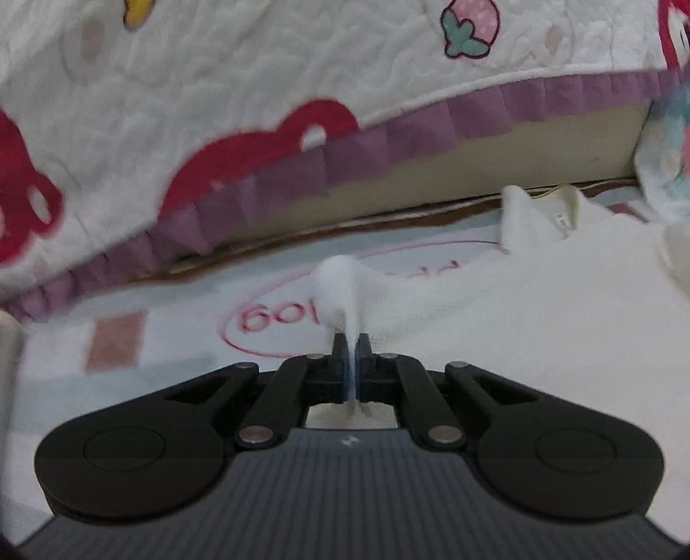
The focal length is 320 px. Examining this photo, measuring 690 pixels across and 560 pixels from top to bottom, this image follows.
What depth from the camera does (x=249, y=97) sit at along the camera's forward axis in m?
0.222

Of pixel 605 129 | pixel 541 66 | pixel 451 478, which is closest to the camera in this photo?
pixel 451 478

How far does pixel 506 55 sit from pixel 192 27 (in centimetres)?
27.1

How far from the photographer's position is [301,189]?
29.1cm

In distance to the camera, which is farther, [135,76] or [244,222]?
[244,222]

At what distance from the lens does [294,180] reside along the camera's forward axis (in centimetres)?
28.3

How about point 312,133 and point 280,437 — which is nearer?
point 280,437

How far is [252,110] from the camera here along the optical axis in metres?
0.230

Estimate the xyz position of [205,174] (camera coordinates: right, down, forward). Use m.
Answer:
(-0.123, -0.084, 0.255)

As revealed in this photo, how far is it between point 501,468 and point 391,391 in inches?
2.06

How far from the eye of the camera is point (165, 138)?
225mm

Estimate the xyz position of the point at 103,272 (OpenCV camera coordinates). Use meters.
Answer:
(-0.263, 0.001, 0.278)

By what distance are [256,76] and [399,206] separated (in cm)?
19.6

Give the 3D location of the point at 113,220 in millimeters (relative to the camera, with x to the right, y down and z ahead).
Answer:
(-227, -49, 252)

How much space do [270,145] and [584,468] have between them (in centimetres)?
28.0

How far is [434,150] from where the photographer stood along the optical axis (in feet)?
0.945

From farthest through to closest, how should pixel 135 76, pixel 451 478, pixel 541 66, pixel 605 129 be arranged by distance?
pixel 605 129
pixel 541 66
pixel 135 76
pixel 451 478

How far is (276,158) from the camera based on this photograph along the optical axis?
262mm

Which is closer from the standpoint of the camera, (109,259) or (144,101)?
(144,101)

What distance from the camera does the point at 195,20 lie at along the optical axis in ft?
0.548

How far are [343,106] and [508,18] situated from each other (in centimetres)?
18.5

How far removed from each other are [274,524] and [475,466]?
0.038m

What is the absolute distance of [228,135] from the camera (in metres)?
0.239
